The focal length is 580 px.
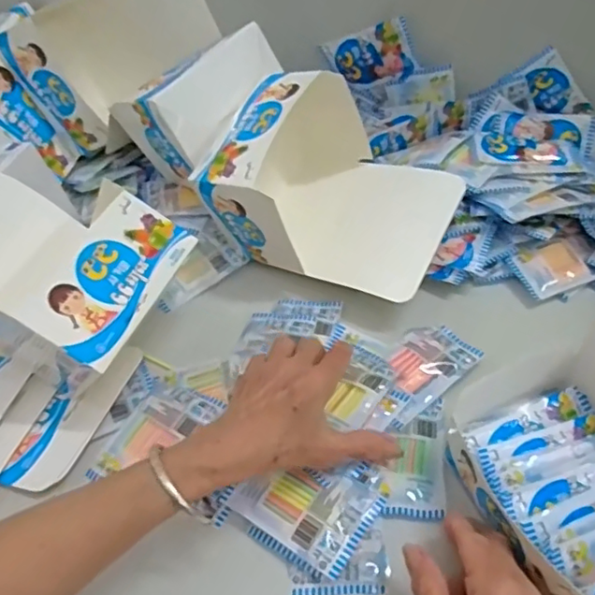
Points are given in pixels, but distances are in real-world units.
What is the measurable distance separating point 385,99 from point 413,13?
152 mm

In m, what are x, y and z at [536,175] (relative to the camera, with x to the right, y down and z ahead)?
(0.232, -0.118, 0.555)

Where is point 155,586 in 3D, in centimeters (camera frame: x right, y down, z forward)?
(-9.5, 19.4, 39.5)

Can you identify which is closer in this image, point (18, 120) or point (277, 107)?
point (277, 107)

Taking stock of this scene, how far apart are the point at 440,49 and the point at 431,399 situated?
0.486 metres

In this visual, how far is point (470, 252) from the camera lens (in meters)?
0.539

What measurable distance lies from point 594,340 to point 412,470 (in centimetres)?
16.1

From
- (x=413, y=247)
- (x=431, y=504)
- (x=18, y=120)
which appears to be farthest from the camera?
(x=18, y=120)

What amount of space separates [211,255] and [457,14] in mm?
443

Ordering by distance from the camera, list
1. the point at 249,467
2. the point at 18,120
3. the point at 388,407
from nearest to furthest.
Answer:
the point at 249,467, the point at 388,407, the point at 18,120

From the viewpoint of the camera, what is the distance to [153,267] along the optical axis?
0.472m

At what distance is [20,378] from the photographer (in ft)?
1.723

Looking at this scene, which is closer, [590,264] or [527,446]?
[527,446]

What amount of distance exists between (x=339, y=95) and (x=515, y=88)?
0.208m

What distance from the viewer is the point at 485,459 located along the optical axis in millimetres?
387

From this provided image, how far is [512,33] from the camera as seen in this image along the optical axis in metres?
0.720

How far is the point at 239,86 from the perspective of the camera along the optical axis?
0.610 meters

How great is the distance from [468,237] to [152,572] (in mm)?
386

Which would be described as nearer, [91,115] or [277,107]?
[277,107]

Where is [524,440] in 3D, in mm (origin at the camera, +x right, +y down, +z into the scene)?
(158, 99, 393)

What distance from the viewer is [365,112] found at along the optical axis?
26.71 inches

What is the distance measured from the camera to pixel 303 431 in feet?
1.271

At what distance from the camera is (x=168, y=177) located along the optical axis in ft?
2.157
